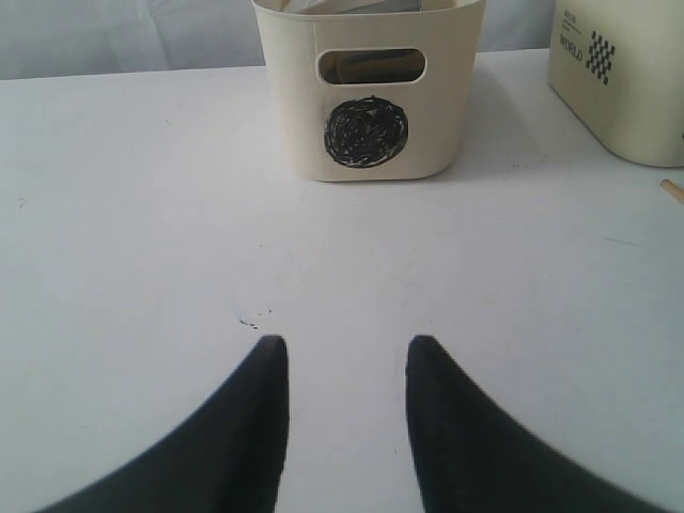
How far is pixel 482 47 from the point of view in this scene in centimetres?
73.3

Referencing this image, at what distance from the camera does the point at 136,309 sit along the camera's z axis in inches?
13.73

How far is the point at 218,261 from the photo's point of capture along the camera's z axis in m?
0.38

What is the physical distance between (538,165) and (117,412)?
0.38 m

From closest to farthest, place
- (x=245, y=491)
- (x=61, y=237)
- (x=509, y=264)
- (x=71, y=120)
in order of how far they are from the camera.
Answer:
(x=245, y=491) < (x=509, y=264) < (x=61, y=237) < (x=71, y=120)

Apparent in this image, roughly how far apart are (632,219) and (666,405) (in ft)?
0.55

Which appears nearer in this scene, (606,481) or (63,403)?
(606,481)

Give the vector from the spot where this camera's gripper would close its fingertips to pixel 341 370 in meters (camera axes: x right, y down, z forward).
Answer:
(-0.001, 0.048, 0.184)

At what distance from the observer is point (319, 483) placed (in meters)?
0.25

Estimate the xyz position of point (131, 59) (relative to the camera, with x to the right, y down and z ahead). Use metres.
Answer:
(-0.287, -0.238, 0.728)

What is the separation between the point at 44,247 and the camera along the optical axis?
40.4 centimetres

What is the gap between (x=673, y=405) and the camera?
278 millimetres

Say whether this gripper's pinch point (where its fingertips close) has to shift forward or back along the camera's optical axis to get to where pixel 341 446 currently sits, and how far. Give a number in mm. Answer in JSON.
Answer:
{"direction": "forward", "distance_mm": 148}

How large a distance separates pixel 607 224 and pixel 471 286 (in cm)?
13.0

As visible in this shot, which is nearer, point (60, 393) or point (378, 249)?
point (60, 393)

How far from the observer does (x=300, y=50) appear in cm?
37.4

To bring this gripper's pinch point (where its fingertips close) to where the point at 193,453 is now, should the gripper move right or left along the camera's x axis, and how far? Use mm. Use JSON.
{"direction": "left", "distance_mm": 22}

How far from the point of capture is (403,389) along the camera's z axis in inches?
11.52

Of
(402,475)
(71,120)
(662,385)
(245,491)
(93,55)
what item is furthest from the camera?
(93,55)

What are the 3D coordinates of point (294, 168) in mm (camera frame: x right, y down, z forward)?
(-42, -57, 467)

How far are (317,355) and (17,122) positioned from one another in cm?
47.0

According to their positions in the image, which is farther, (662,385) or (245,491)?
(662,385)

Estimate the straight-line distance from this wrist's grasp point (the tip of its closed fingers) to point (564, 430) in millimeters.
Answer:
199

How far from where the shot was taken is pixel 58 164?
50.4cm

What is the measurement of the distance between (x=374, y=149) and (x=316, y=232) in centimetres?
8.4

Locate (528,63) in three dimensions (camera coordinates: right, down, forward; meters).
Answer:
(0.231, -0.208, 0.654)

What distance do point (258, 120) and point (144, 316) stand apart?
0.28 metres
